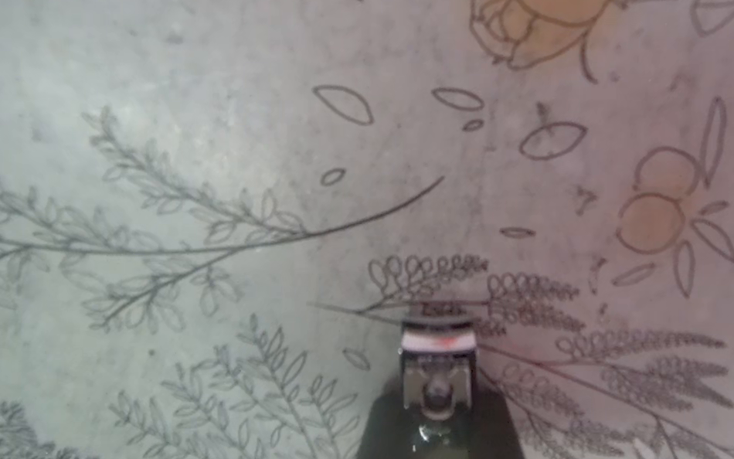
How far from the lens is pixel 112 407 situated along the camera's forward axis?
0.111 metres

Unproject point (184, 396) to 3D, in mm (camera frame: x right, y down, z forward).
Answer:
(-33, 27, 107)

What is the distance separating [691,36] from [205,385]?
0.098 m

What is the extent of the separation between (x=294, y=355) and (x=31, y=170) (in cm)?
5.0

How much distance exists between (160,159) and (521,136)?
0.178ft

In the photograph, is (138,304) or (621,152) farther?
(138,304)

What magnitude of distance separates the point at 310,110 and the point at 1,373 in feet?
0.249

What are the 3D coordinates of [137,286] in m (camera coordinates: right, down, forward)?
(-0.037, 0.008, 0.095)

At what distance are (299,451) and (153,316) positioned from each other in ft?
0.124

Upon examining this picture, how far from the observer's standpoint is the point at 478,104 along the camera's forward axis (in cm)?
7.3

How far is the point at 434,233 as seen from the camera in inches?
3.31

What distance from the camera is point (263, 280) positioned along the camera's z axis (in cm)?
9.2

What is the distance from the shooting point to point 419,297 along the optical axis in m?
0.091

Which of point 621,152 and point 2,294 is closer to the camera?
point 621,152

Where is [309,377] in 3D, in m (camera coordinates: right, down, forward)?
(-0.010, 0.024, 0.102)

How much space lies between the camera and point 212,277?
0.093 m

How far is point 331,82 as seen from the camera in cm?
7.3

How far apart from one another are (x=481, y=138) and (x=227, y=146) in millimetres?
38

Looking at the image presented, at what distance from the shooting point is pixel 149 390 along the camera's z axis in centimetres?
10.7

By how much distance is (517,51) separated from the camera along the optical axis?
6.8cm
